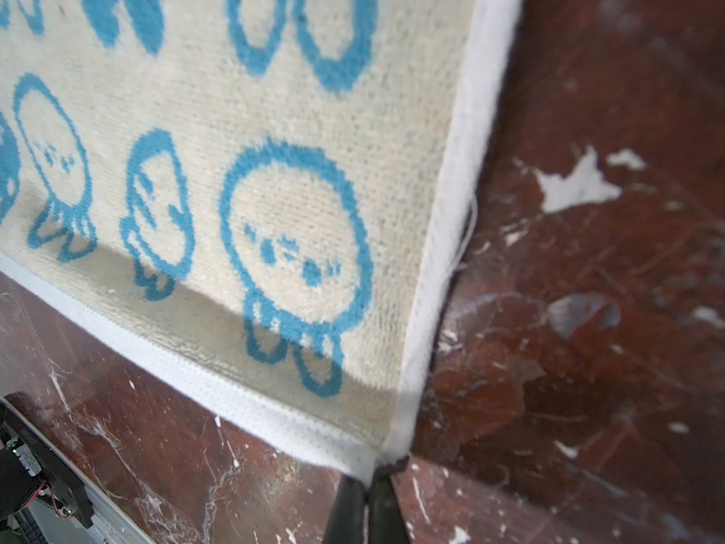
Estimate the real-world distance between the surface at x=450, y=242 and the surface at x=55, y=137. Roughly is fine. 15 cm
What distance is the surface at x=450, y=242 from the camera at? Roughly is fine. 7 cm
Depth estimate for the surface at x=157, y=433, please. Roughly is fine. 20 cm
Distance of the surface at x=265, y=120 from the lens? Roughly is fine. 8 cm
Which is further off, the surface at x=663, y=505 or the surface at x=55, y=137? the surface at x=55, y=137
